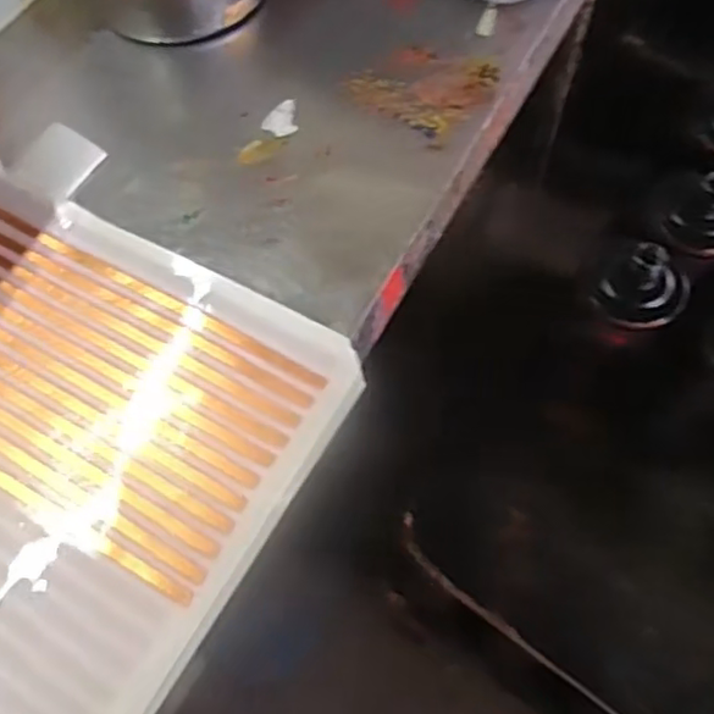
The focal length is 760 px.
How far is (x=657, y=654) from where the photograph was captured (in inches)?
24.94

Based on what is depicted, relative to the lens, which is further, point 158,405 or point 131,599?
point 158,405

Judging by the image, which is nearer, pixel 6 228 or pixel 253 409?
pixel 253 409

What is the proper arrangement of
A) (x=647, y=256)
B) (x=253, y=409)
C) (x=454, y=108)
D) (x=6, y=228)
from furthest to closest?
(x=647, y=256) → (x=454, y=108) → (x=6, y=228) → (x=253, y=409)

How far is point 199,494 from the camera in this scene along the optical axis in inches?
14.67

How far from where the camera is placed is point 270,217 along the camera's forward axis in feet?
1.48

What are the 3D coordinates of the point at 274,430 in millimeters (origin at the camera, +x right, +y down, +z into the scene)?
(-43, 37, 386)

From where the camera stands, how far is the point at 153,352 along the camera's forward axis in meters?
0.41

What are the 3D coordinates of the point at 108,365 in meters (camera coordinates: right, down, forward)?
(-0.136, 0.005, 0.404)

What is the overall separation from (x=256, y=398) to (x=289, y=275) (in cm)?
7.6

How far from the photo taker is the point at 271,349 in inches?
15.99

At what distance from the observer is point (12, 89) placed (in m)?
0.51

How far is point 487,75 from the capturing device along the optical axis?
504 millimetres

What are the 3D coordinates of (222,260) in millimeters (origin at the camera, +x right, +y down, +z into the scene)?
(-78, -56, 432)

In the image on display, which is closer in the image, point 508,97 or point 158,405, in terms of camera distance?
point 158,405

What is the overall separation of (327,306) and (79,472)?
15.7 centimetres

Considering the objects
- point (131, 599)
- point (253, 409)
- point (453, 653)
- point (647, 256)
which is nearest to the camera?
point (131, 599)

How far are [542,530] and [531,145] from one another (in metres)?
0.61

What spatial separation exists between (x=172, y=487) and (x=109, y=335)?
9.7cm

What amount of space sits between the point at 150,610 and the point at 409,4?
44.2 cm

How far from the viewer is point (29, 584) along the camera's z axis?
0.35m

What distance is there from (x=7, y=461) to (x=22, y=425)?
0.83 inches

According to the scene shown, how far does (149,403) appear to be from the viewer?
39.5cm
